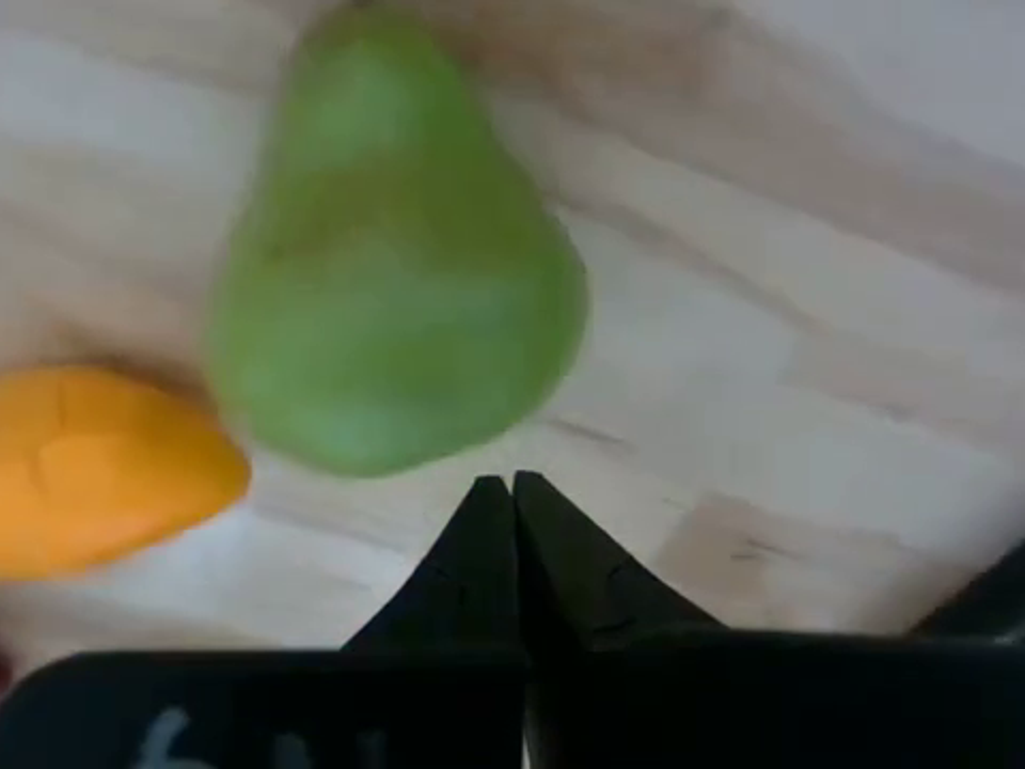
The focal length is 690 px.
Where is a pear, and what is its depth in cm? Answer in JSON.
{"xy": [389, 255], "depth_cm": 11.2}
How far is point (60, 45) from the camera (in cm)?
14.7
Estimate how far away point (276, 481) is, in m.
0.222
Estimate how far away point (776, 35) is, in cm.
13.9
